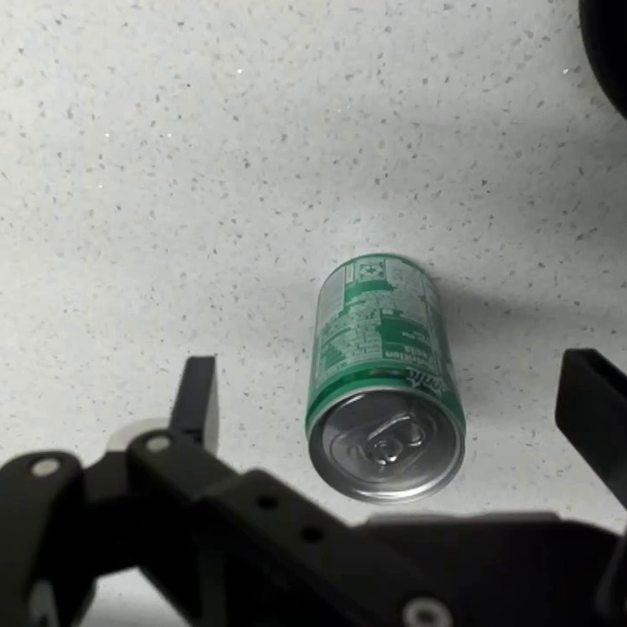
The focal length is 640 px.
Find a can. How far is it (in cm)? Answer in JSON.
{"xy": [385, 414], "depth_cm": 21.9}
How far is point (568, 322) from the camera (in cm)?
30.5
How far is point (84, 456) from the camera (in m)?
0.39
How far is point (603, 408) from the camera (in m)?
0.14
